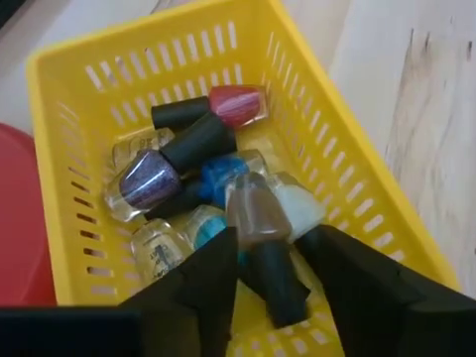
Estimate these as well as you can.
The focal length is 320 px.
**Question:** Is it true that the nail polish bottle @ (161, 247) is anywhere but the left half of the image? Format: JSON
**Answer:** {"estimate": "no"}

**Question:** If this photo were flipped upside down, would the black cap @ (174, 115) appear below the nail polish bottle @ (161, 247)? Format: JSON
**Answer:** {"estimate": "yes"}

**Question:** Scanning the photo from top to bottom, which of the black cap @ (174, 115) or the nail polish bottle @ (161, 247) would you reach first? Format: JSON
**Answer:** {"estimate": "the black cap"}

